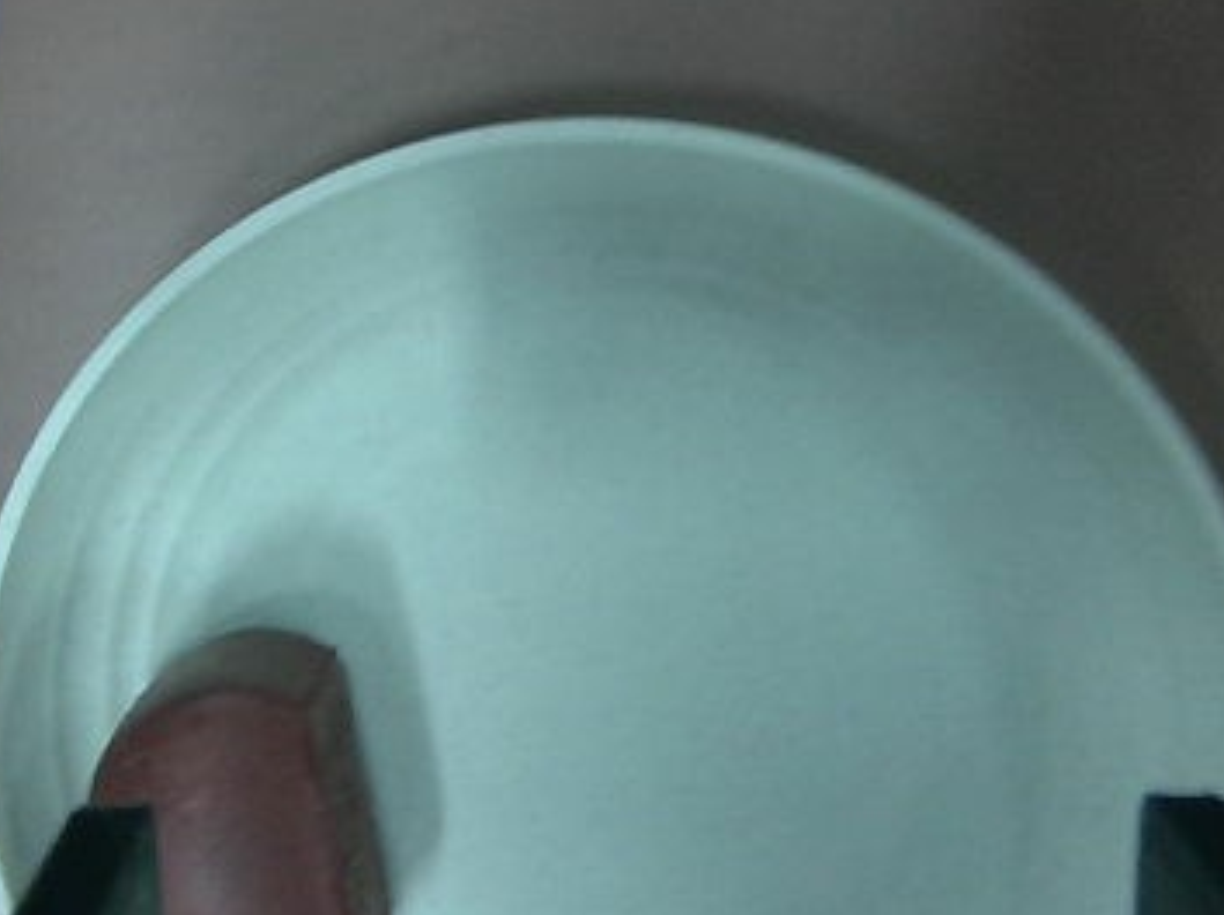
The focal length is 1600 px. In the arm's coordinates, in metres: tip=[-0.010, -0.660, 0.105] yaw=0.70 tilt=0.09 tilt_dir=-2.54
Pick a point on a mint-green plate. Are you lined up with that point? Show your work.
Mint-green plate: pixel (774, 584)
Spot straight below the gripper: (647, 554)
Gap right in the picture ≈ 0.021 m
Gap up in the picture ≈ -0.005 m
Picture right, in the arm's axes = (cos(yaw), sin(yaw)) = (cos(0.70), sin(0.70)) = (0.765, 0.644)
Picture up, in the arm's axes = (-sin(yaw), cos(yaw)) = (-0.644, 0.765)
Move = gap right × picture right + gap up × picture up = 0.021 × (0.765, 0.644) + (-0.005) × (-0.644, 0.765) = (0.019, 0.010) m
New position = tip + move = (-0.010, -0.660) + (0.019, 0.010) = (0.009, -0.650) m
Distance to move = √(0.019² + 0.010²) = 0.021 m
Lined up (within 0.02 m)? 0.021 ≥ 0.02, so no
